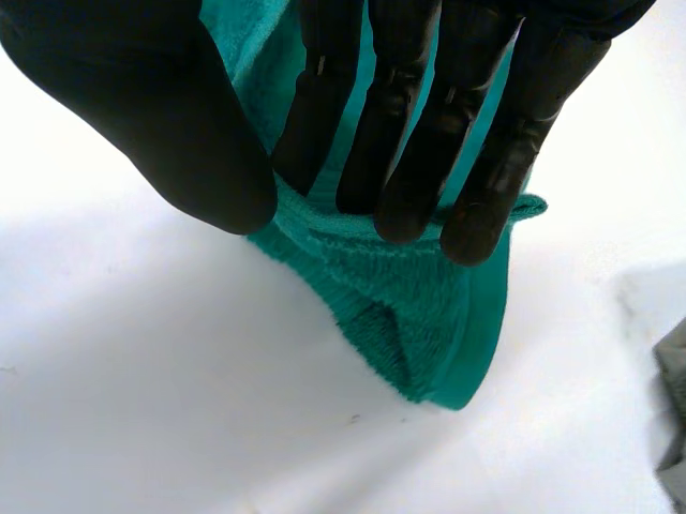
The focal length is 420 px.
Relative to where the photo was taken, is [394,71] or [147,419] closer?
[394,71]

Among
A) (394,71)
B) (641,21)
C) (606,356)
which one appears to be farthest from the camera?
(641,21)

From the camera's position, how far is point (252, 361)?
7.09 inches

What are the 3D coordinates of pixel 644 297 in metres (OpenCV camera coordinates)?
(0.212, 0.030, 0.290)

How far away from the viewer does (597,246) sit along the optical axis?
0.29m

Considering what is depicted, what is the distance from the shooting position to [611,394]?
0.25 meters

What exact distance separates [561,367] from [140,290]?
227 mm

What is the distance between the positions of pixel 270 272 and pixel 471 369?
0.11m

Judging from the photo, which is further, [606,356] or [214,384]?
[606,356]

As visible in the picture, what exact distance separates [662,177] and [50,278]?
42.8 cm

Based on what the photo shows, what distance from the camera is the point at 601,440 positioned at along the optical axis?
9.38 inches

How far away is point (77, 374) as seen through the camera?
0.15 meters

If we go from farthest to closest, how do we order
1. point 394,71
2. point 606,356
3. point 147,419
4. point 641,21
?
1. point 641,21
2. point 606,356
3. point 147,419
4. point 394,71

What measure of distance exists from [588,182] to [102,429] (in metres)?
0.33

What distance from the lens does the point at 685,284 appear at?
31.3 cm

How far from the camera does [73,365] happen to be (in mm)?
156

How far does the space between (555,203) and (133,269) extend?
25.9 centimetres

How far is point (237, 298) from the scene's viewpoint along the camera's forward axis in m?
0.19

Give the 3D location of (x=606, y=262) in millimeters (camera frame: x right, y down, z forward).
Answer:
(182, 6, 286)

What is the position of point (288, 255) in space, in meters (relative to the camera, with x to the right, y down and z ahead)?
(-0.023, 0.001, 0.197)

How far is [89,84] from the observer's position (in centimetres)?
6.0

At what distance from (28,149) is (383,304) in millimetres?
166

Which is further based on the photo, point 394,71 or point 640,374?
point 640,374
